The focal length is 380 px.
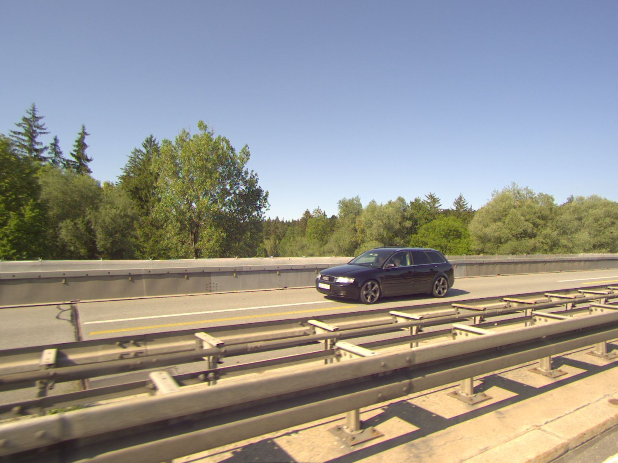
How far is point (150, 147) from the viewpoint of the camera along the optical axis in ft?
191

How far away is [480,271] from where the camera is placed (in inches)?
497

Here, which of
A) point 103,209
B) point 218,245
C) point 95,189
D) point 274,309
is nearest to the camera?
point 274,309

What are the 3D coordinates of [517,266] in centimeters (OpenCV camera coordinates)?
(1062, 172, 2007)

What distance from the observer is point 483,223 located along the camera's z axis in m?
68.0

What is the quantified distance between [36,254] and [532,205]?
6447 cm

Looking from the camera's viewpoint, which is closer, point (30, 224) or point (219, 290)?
point (219, 290)

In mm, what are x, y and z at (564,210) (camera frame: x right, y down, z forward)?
(36720, -2893, 56984)

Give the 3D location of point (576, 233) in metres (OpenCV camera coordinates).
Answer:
(35.23, 0.28, 52.28)

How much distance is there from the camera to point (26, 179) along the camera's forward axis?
15.8m

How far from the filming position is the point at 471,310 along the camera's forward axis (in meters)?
5.46

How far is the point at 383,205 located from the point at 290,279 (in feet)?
219

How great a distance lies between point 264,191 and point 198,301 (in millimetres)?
40071

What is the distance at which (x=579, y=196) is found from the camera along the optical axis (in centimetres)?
5893

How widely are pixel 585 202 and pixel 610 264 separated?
39.1 meters

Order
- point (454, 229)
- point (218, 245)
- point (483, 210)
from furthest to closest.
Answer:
point (454, 229) → point (483, 210) → point (218, 245)

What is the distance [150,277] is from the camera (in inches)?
398

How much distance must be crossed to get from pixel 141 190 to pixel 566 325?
60949mm

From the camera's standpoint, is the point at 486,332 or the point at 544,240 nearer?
the point at 486,332

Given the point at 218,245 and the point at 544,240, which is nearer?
the point at 218,245

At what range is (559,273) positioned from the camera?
722 inches

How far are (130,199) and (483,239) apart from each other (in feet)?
199

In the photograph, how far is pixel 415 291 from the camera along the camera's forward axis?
11125 millimetres
